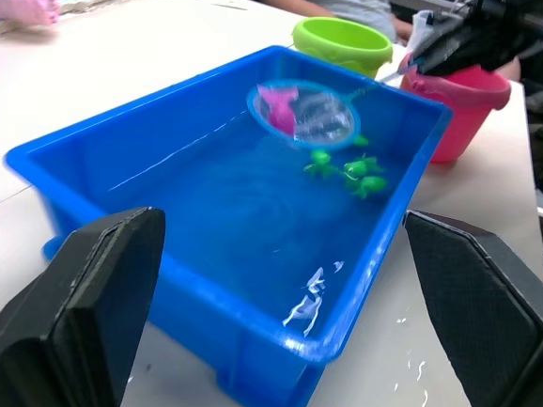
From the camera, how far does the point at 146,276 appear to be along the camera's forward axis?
8.1 centimetres

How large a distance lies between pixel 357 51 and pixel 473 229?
34.1 centimetres

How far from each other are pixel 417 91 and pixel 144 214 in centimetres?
33.8

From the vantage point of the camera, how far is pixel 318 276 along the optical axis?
9.71 inches

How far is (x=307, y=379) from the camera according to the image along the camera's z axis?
18.4 centimetres

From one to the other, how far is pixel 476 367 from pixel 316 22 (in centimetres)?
45.9

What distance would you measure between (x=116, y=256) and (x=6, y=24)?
0.614 m

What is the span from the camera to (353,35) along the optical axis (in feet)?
1.510

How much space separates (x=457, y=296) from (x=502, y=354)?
0.046 ft

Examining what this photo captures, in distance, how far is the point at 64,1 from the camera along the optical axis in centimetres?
56.1

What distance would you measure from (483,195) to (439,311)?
1.162 feet

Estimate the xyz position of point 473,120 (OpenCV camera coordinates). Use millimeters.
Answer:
(199, -81, 355)

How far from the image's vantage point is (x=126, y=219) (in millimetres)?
79

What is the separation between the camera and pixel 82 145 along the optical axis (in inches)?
8.67

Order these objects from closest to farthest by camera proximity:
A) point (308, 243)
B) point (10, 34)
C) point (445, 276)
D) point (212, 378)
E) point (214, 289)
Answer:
point (445, 276)
point (214, 289)
point (212, 378)
point (308, 243)
point (10, 34)

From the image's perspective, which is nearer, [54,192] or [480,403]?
[480,403]

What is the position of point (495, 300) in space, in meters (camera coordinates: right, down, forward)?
(0.038, 0.017, 0.062)

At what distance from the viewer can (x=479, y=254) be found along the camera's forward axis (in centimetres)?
6.8

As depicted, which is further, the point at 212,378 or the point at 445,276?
the point at 212,378

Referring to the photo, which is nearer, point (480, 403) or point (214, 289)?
point (480, 403)

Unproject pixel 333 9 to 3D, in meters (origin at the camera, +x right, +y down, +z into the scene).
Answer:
(0.169, -0.530, 0.993)

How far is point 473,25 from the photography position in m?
0.284

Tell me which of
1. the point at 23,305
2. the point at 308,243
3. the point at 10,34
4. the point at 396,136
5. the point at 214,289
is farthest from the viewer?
the point at 10,34
